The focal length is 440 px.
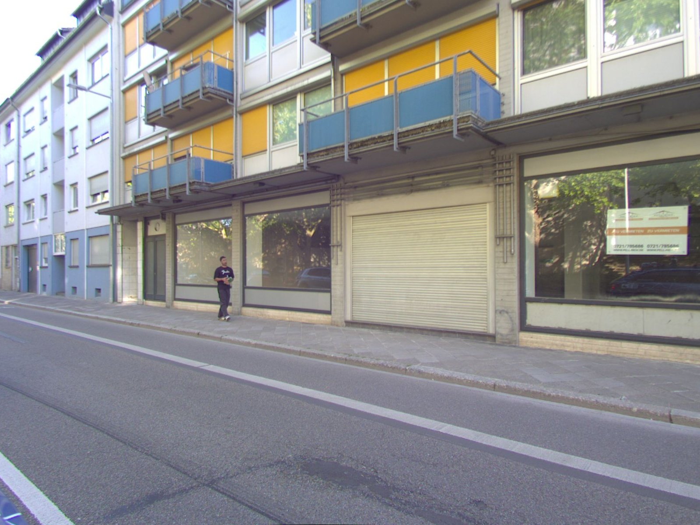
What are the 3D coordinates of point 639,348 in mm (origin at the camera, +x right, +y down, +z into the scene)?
(4420, 1279, 6967)

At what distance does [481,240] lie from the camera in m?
8.48

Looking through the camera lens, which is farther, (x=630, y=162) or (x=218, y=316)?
(x=218, y=316)

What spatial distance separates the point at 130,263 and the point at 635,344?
17790mm

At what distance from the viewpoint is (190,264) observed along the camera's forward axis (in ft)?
52.3

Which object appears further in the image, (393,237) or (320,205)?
(320,205)

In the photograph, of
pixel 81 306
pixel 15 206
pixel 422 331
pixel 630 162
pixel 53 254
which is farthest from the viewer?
pixel 15 206

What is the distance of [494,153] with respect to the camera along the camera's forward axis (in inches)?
323

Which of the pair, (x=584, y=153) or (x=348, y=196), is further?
(x=348, y=196)

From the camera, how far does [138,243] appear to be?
663 inches

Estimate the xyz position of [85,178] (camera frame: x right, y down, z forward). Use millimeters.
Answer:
(-12738, -3920, 20298)

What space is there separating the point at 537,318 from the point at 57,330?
11526 millimetres

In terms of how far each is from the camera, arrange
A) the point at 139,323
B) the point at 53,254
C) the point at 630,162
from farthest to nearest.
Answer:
the point at 53,254, the point at 139,323, the point at 630,162

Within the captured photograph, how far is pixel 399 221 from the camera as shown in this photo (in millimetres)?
9597

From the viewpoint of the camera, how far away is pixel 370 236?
10073 mm

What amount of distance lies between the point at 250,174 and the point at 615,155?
9124 mm

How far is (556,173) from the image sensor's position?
25.3ft

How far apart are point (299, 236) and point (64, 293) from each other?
581 inches

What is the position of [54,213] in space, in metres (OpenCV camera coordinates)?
(-16.75, -2.70, 23.72)

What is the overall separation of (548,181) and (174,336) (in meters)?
8.84

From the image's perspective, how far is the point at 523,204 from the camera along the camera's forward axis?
7963mm

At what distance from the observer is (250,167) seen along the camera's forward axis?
1279cm

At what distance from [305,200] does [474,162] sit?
4.54 meters
